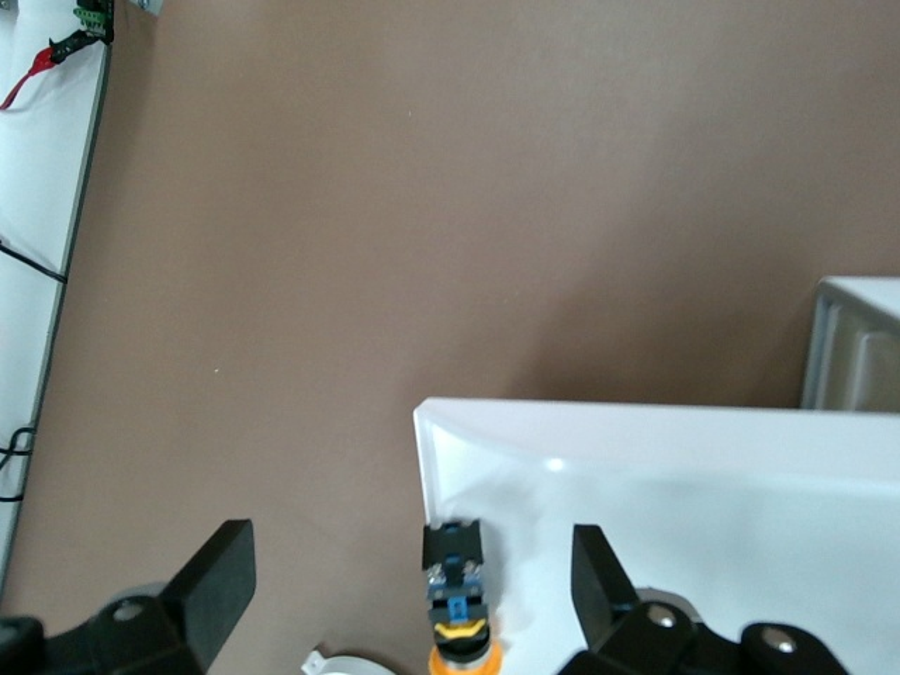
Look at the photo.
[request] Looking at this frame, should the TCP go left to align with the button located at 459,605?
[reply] no
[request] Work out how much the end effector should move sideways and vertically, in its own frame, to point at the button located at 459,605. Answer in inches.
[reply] 0.6 to the right, then 3.2 down
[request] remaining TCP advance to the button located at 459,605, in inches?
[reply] 3.6
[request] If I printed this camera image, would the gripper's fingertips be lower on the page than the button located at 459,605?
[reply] no
